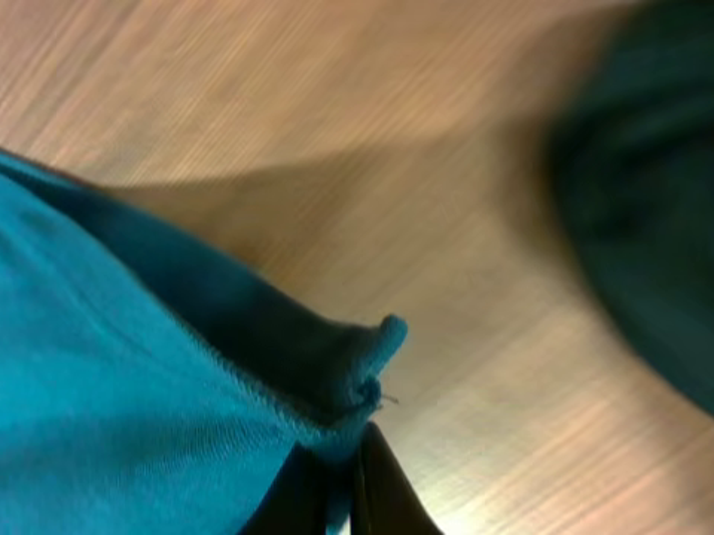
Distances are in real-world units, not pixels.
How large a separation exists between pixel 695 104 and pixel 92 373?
9.93 inches

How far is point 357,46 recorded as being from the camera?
19.2 cm

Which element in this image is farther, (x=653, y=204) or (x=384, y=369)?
(x=384, y=369)

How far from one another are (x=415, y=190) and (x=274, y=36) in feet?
0.287

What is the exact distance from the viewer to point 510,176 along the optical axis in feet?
0.610

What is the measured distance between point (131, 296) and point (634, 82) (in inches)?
7.94

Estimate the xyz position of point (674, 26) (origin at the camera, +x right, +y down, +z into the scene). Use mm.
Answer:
(106, -81, 164)

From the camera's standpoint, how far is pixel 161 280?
0.646 ft

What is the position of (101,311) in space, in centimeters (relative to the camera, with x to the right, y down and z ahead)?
(-10.8, 1.9, 20.0)

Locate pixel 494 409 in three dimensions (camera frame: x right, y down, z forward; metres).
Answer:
(0.055, 0.057, 0.196)

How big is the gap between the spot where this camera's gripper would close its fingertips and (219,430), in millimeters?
103

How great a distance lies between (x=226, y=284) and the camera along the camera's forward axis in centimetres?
20.2

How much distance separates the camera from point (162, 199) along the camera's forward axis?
216 mm

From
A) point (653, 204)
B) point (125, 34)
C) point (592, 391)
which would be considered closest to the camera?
point (653, 204)

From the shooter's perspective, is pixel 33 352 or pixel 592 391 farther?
pixel 33 352

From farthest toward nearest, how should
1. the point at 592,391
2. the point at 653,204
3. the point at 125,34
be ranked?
1. the point at 125,34
2. the point at 592,391
3. the point at 653,204

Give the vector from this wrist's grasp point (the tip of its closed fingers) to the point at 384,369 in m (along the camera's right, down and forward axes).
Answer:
(0.015, 0.008, 0.108)

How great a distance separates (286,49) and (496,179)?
101 mm

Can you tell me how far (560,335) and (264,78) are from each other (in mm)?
158

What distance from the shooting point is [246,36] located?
20.1cm

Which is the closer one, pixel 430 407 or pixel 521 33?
pixel 521 33

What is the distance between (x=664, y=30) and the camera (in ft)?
0.541

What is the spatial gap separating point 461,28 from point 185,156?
127 mm

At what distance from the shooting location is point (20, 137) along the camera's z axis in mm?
228

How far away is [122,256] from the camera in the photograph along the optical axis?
200 mm

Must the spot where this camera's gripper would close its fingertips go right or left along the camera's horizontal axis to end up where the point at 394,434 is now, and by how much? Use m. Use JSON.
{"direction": "right", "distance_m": 0.020}

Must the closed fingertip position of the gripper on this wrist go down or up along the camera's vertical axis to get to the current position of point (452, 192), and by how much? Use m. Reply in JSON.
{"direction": "up", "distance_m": 0.064}
